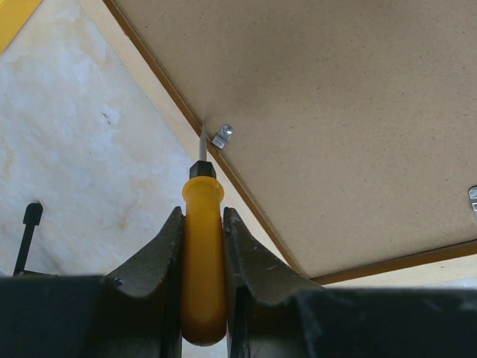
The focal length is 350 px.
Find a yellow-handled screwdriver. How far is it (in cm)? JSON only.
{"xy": [202, 307], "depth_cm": 9.8}
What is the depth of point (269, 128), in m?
0.20
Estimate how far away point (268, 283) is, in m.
0.08
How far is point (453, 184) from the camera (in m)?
0.17
